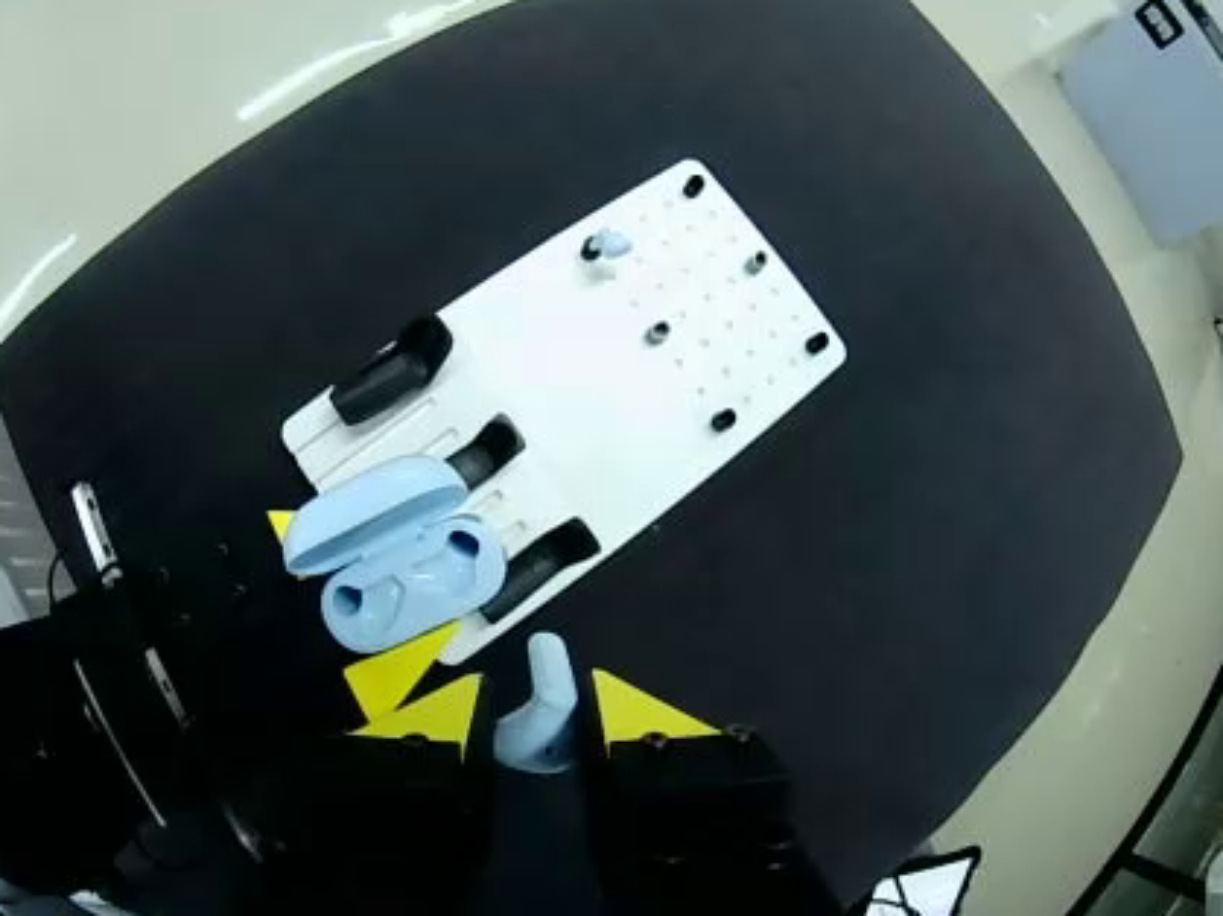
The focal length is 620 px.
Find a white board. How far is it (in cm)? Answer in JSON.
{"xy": [608, 406], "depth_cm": 32.8}
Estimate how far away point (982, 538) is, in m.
0.354
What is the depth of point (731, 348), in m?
0.339
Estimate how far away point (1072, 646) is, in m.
0.357
